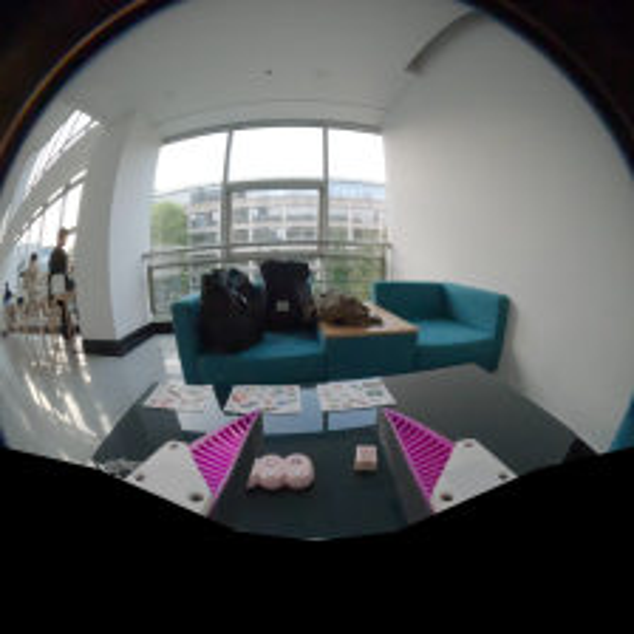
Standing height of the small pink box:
3 cm
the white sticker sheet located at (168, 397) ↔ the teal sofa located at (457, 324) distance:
171 cm
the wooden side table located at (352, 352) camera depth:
109 cm
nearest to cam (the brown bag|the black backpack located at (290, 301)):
the brown bag
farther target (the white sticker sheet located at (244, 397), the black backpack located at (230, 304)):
the black backpack
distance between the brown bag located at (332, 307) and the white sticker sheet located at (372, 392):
56 cm
